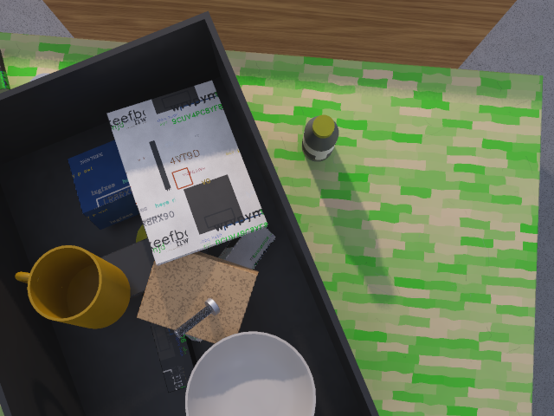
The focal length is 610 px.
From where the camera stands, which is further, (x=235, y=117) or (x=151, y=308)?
(x=235, y=117)

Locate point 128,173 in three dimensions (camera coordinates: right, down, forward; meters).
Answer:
(-0.196, -0.045, 0.802)

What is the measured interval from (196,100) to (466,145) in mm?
432

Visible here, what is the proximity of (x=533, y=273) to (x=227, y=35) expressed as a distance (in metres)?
0.878

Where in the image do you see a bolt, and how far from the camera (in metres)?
(198, 317), 0.768 metres

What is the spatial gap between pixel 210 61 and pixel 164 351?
1.412 feet

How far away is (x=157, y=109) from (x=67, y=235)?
0.265 metres

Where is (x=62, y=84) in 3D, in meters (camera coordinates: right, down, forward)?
(-0.273, -0.157, 0.774)

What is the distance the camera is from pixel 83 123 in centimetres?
93.0

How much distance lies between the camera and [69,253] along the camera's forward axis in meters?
0.739

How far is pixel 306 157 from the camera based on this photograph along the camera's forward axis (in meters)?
0.959

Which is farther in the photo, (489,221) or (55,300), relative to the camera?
(489,221)

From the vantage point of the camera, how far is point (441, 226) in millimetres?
949

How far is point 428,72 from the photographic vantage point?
0.978 m

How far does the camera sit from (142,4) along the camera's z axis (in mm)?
1310

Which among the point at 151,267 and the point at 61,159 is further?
the point at 61,159

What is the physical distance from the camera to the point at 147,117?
826mm

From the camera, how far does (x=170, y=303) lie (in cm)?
79.7

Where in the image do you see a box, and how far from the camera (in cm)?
[190, 290], 79.4 cm
